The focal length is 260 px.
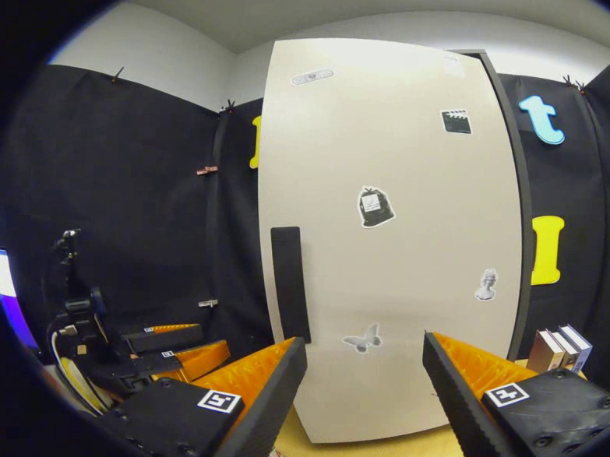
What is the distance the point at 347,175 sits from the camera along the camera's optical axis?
1.020 feet

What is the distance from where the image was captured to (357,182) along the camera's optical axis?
30.8 cm

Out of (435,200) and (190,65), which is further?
(190,65)

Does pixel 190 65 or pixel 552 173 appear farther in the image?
pixel 190 65

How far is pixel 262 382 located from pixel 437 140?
1.149ft

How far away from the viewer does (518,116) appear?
26.11 inches

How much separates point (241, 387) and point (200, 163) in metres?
1.254

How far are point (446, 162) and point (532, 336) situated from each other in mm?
1017

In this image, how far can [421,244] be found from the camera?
0.287 m

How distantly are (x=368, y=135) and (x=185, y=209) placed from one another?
3.244ft

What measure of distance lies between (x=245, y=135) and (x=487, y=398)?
1.328 metres

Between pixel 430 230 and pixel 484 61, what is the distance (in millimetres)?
385

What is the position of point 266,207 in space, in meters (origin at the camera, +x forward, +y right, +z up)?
(0.332, -0.052, 0.031)

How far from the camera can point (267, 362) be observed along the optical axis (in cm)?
11.8

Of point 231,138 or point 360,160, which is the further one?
point 231,138

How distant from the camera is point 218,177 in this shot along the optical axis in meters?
1.184

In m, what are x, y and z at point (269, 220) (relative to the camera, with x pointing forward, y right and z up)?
(0.330, -0.047, 0.011)

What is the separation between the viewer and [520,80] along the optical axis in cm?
64.2

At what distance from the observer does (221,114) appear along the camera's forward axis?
1243mm

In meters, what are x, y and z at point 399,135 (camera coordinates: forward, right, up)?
(0.297, 0.121, 0.143)

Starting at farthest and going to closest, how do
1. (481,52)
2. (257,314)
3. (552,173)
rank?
(257,314), (552,173), (481,52)

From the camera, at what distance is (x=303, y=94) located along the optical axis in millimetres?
330

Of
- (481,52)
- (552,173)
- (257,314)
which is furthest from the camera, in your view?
(257,314)
